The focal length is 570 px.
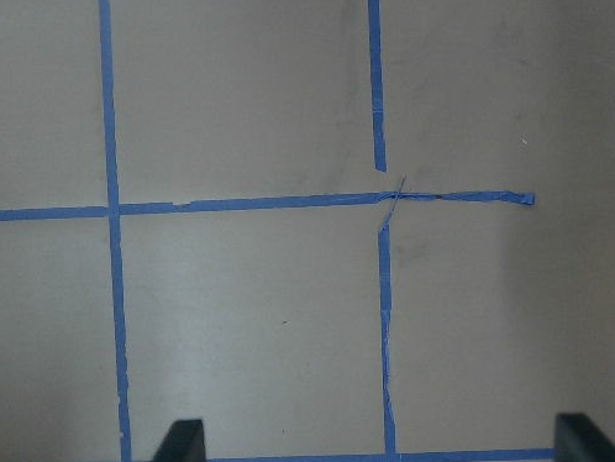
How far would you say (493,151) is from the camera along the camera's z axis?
1.640 ft

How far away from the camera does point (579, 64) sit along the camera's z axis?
1.610ft

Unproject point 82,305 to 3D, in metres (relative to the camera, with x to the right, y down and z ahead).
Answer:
(-0.205, 0.068, 0.533)

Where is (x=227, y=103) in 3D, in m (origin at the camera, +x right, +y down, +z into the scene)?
(-0.071, -0.114, 0.514)

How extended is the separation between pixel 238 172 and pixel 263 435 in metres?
0.240

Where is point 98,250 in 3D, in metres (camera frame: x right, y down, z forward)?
(-0.190, 0.017, 0.530)

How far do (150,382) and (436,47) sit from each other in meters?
0.396

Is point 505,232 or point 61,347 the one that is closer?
point 505,232

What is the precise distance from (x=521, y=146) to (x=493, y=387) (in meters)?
0.217

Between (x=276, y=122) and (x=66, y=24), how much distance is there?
209 mm

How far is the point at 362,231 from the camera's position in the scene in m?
0.511

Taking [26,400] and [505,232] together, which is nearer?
[505,232]

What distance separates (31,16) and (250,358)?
36.6 centimetres

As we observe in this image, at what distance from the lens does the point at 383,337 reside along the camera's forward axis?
51.5cm

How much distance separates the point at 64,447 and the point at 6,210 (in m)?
0.225

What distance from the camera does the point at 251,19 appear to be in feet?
1.671

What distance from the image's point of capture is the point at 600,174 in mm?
494

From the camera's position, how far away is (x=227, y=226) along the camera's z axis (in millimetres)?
520

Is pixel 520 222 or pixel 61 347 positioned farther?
pixel 61 347

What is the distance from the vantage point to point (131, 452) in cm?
53.7

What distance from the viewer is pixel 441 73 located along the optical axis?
0.500 metres
